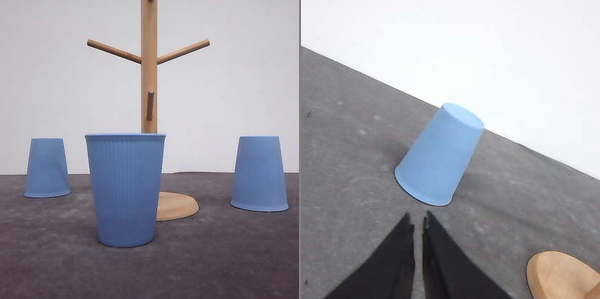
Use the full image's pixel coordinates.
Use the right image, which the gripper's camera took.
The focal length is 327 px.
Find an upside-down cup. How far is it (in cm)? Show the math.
Location: (437, 155)
Edge pixels: (416, 199), (462, 107)
Size in the image = √((462 − 416)² + (199 − 107)²) = 103 px
Physical size ≈ 12.5 cm
Depth = focal length × physical size ÷ size in the image = 327 × 12.5 ÷ 103 = 39.7 cm
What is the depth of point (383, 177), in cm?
40.4
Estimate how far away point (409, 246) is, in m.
0.10
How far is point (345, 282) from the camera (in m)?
0.08
